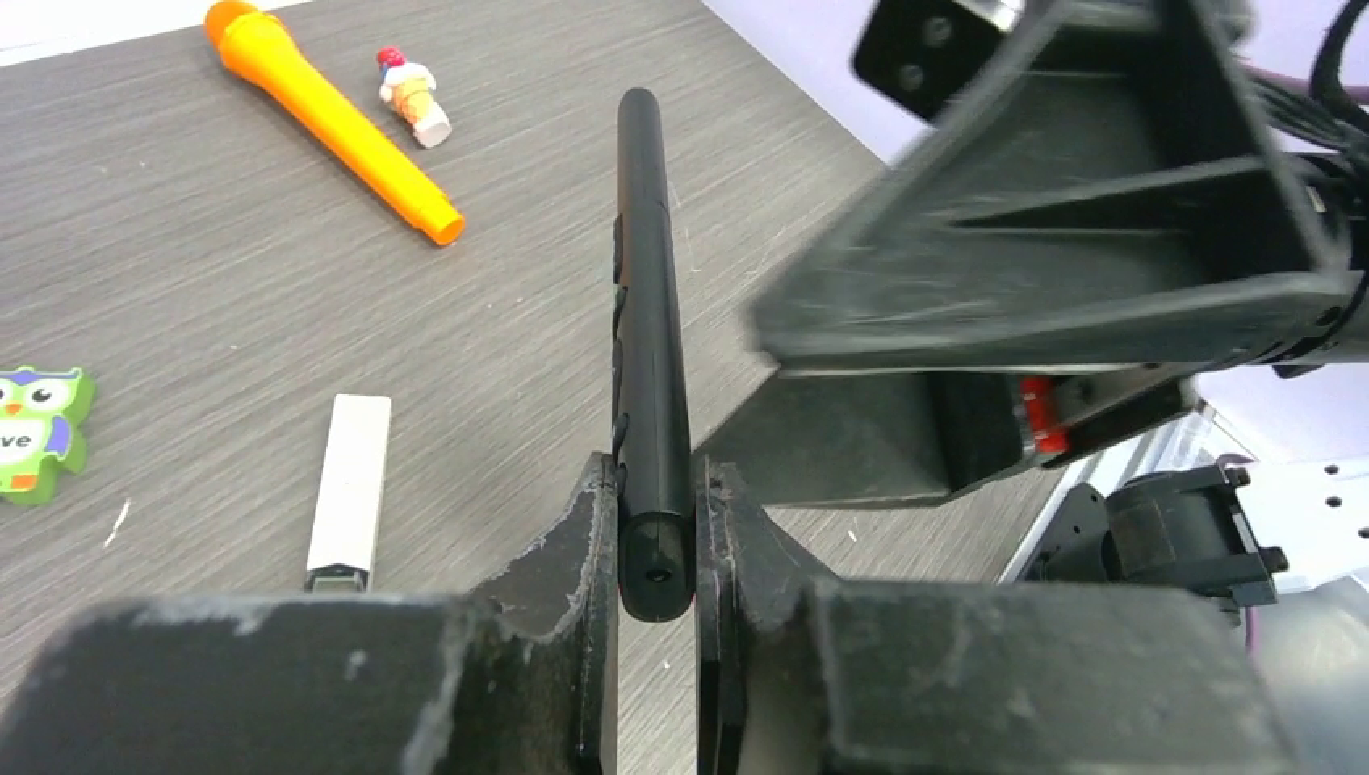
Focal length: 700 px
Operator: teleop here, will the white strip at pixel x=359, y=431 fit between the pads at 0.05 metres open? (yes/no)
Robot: yes
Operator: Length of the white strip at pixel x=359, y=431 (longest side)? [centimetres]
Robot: About 9.5 centimetres, I think.
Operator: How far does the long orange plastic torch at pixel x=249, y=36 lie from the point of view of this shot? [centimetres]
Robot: Estimated at 47.8 centimetres.
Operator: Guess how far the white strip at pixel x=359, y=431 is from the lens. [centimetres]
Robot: I'd say 38.4 centimetres.
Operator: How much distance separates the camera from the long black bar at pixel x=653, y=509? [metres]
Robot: Its depth is about 0.110 metres.
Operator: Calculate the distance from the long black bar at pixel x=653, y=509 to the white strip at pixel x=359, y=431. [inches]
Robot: My estimate is 12.8 inches.
